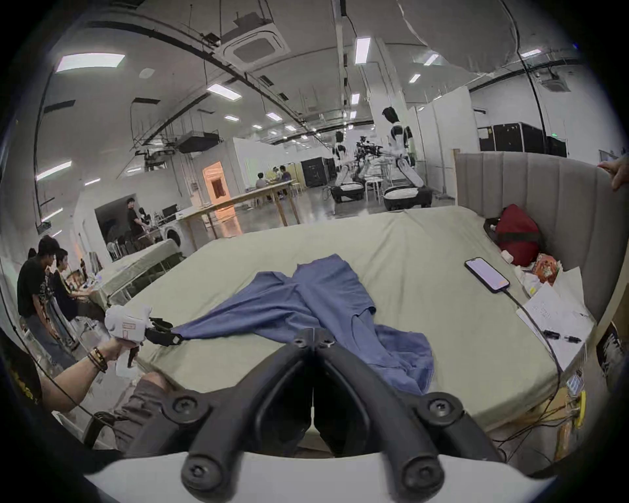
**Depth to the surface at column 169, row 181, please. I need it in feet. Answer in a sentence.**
In camera coordinates, the surface at column 169, row 181 has a depth of 19.4 feet.

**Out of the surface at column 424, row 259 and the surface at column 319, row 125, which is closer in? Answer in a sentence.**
Of the two, the surface at column 424, row 259 and the surface at column 319, row 125, the one nearest the camera is the surface at column 424, row 259.

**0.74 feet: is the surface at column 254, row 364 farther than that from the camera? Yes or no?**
yes

